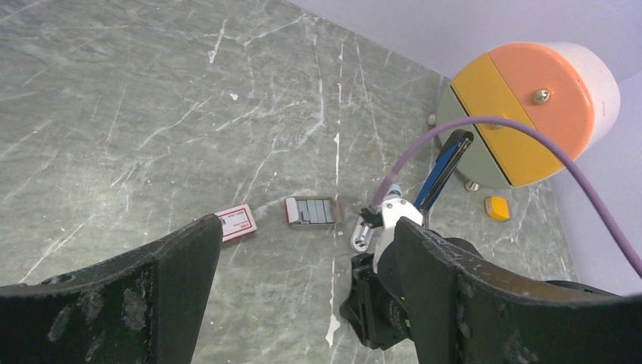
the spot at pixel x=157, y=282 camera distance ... 90 mm
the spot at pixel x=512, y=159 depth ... 549 mm
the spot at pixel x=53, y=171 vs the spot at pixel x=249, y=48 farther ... The spot at pixel x=249, y=48
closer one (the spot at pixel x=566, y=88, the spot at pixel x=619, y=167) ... The spot at pixel x=566, y=88
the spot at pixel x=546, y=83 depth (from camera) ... 486 mm
